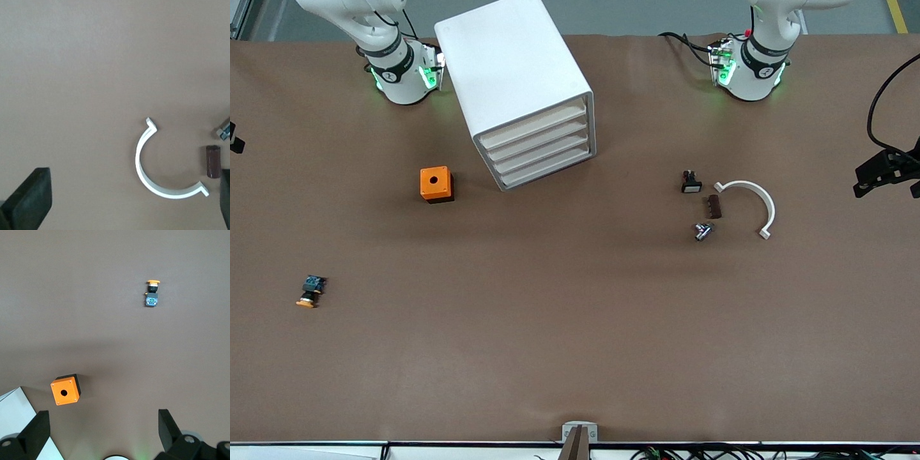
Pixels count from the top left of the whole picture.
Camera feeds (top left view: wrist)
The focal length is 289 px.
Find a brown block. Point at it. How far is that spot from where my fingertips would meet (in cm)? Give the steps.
Where the fingertips would meet: pixel (135, 185), depth ≈ 16.4 cm
Brown block: pixel (212, 161), depth ≈ 57.6 cm
Ahead = object depth - fingertip depth = 57.6 - 16.4 = 41.2 cm
Right of the fingertips ≈ 12.8 cm
Down from the fingertips ≈ 10.8 cm
Straight-line distance = √(ahead² + right² + down²) = √(41.2² + 12.8² + 10.8²) = 44.5 cm
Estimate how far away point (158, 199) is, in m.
0.607
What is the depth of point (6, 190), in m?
0.603
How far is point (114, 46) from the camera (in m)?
0.575
